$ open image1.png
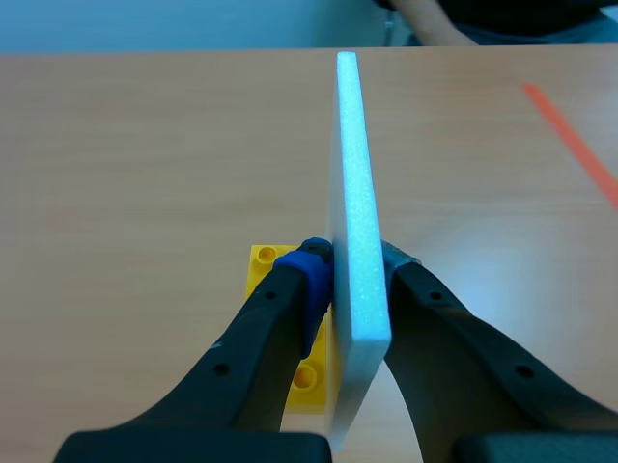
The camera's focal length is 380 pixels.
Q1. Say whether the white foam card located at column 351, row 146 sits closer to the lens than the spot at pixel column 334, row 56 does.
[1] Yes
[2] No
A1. 1

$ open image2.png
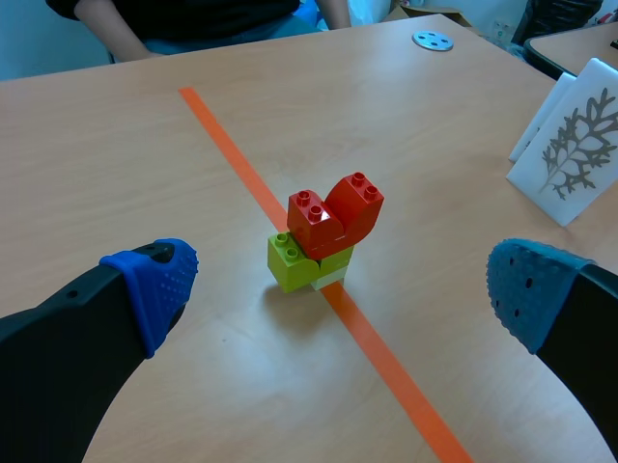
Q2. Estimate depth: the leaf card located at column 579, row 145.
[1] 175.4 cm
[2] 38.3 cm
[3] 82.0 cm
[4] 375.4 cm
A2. 2

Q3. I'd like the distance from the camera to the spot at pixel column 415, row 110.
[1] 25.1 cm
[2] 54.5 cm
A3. 2

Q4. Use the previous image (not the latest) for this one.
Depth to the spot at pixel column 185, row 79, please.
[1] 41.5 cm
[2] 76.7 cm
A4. 1

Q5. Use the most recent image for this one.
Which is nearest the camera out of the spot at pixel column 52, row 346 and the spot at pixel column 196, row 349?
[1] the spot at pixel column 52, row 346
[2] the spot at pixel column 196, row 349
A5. 1

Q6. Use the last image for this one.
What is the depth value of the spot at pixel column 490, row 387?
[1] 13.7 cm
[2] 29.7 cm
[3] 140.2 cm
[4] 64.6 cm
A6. 2

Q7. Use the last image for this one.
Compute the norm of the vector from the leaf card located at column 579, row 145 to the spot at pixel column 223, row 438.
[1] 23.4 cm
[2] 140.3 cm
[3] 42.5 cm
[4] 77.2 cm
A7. 3

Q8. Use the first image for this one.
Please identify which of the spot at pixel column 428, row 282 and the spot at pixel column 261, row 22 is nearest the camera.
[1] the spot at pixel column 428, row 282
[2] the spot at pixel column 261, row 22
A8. 1

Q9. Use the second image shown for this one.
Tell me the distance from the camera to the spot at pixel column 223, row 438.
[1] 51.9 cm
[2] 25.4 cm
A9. 2

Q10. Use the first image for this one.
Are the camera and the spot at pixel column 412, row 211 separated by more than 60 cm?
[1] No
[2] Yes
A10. 1

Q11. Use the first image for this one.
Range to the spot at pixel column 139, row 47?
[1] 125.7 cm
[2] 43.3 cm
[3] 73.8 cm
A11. 3

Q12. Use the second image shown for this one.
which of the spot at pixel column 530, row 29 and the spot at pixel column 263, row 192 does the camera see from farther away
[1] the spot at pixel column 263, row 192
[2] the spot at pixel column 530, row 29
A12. 2

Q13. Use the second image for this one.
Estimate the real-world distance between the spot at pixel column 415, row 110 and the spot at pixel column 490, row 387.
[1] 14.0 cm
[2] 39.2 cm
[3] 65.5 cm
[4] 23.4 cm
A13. 2

